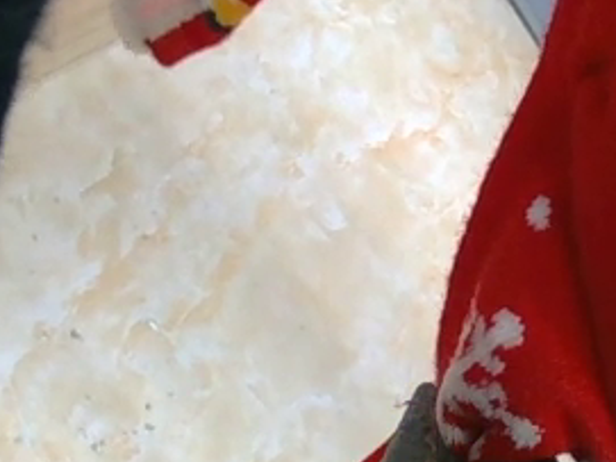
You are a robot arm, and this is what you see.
Camera-to-spot at (517, 392) range? Tell me briefly. Answer: Close to 10.2 cm.
How far does the camera sit from the spot at (521, 149)? Tell me briefly. Answer: It's 10.8 cm away.
Estimate depth: the spot at (51, 392). Tell me briefly. Answer: 36.2 cm, roughly.
